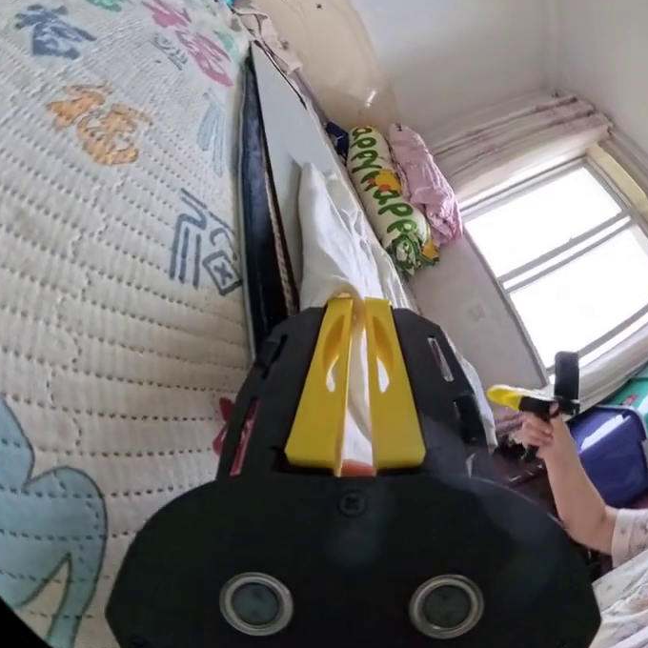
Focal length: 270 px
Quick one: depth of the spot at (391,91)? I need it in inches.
71.2 in

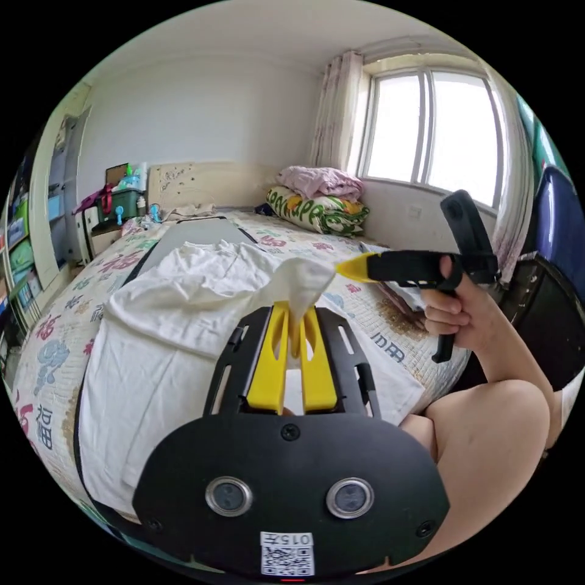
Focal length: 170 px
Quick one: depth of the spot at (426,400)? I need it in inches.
11.6 in

